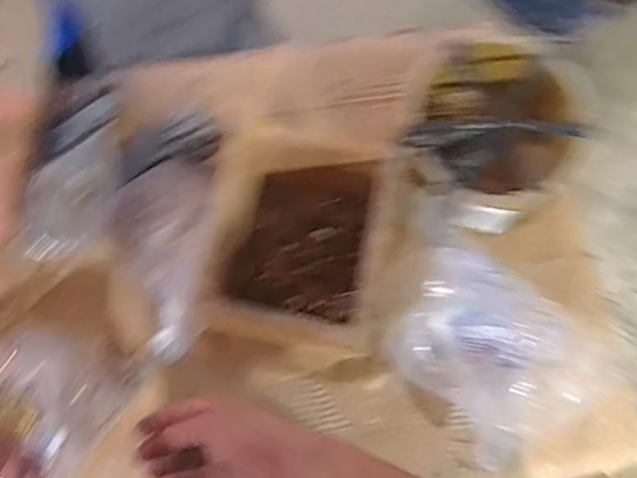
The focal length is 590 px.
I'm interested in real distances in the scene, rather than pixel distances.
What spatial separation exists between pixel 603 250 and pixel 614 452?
3.621ft

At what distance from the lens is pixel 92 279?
0.73 meters

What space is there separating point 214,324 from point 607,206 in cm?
138.4

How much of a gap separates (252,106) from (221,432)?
1.498 feet

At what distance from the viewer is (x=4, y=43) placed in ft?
2.13

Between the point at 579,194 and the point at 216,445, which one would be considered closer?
the point at 216,445

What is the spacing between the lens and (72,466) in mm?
676

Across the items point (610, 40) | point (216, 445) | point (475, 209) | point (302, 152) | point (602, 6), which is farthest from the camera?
point (610, 40)

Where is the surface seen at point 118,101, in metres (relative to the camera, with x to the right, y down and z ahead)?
(-0.257, -0.176, 0.758)

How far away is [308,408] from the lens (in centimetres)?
71.5

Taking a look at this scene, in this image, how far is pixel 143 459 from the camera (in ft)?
1.67

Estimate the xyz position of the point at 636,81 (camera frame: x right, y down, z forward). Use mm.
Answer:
(899, -446, 1672)

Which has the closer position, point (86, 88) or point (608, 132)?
point (86, 88)

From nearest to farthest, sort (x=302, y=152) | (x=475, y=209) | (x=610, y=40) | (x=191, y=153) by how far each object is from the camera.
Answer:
1. (x=302, y=152)
2. (x=475, y=209)
3. (x=191, y=153)
4. (x=610, y=40)

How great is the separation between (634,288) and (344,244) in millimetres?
1193

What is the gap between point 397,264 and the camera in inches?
26.63

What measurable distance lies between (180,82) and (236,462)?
20.22 inches

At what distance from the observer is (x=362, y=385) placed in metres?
0.71

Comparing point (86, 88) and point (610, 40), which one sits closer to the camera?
point (86, 88)

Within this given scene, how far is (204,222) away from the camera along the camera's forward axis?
24.44 inches

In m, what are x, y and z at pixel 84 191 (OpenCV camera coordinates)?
(-0.294, -0.060, 0.742)

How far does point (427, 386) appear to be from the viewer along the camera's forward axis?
2.243 ft

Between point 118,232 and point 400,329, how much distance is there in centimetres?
34.5
